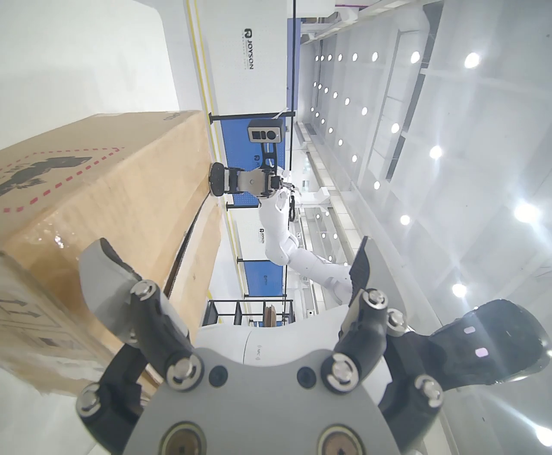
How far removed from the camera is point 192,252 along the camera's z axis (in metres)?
0.25

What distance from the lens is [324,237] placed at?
6581 millimetres

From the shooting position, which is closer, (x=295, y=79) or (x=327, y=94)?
(x=295, y=79)

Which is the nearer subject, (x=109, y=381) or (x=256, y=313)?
(x=109, y=381)

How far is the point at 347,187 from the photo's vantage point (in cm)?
671.0

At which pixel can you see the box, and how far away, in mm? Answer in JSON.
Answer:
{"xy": [108, 171], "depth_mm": 121}

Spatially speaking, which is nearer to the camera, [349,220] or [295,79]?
[295,79]

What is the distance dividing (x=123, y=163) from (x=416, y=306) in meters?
5.67

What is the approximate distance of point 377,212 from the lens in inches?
232.68

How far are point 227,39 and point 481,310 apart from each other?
3035 mm

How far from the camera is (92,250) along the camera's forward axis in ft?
0.27

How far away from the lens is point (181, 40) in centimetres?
196.4

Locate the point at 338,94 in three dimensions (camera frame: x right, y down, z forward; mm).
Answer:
(2432, -4453, 6523)

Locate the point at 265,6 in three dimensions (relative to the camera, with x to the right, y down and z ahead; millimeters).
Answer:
(22, -2338, 1985)

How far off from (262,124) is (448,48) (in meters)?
5.82

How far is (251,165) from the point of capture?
3116mm

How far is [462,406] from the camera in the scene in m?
3.19

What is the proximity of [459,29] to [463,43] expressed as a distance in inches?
12.57
